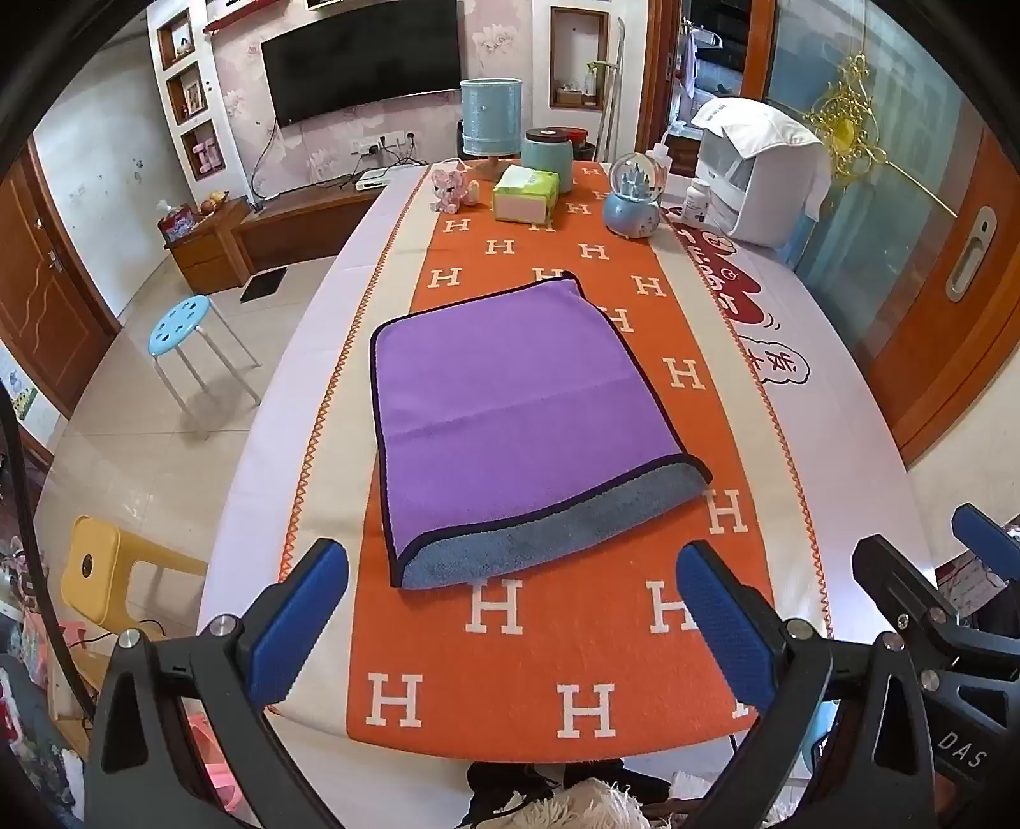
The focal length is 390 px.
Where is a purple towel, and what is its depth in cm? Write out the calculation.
Location: (510, 408)
Opposite edges: (379, 467), (655, 393)
Span in pixels = √((655 - 379)² + (467 - 393)²) = 286 px
Real span ≈ 29.5 cm
Distance from the camera = focal length × real span / span in pixels = 390 × 29.5 / 286 = 40.2 cm
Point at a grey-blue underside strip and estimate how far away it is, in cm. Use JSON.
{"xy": [547, 535], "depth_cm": 31.6}
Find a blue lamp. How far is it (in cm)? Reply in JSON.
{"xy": [491, 121], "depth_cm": 64.3}
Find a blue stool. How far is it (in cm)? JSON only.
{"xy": [182, 332], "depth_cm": 97.6}
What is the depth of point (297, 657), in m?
0.072
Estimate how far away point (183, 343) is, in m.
1.649
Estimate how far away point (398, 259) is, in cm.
57.6
